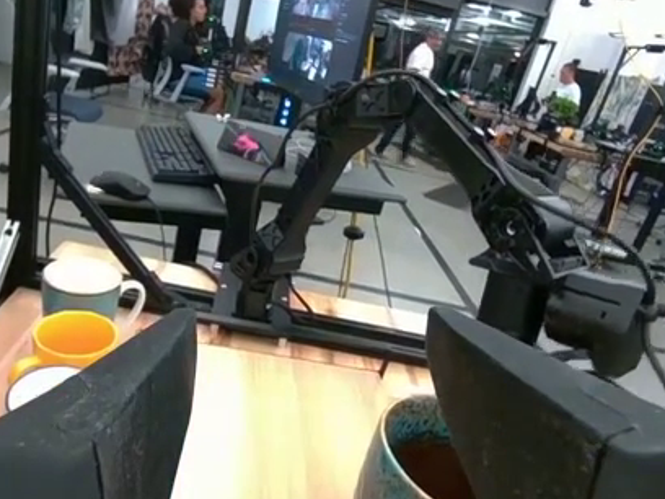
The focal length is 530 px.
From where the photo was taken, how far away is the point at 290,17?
4.660ft

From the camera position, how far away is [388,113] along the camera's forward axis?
59.0 centimetres

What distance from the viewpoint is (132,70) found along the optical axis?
160.69 inches

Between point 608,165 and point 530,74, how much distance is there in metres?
1.510

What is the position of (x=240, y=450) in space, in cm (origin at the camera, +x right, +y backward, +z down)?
(-7.2, -40.7, 15.6)

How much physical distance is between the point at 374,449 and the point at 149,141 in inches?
48.56

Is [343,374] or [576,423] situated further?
[343,374]

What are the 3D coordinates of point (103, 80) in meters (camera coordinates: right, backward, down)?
(-1.669, -3.653, -1.230)

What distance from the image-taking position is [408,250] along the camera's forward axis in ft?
12.872

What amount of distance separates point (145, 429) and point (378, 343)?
82.7 cm

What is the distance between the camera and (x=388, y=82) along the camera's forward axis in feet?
1.916

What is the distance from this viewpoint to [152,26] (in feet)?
13.740

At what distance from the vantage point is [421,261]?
379.2 cm

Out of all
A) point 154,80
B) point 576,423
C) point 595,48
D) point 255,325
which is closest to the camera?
point 576,423

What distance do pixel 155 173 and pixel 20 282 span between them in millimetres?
469

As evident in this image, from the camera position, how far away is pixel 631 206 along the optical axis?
468.9cm

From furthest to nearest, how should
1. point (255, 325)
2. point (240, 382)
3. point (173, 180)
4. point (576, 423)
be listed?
point (173, 180)
point (255, 325)
point (240, 382)
point (576, 423)

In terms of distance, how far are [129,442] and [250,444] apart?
37.6 cm

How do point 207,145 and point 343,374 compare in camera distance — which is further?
point 207,145

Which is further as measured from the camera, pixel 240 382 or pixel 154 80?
pixel 154 80

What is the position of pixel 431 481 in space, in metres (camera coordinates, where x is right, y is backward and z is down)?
(0.062, -0.354, 0.150)

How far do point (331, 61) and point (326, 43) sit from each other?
62mm

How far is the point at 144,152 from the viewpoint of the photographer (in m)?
1.299
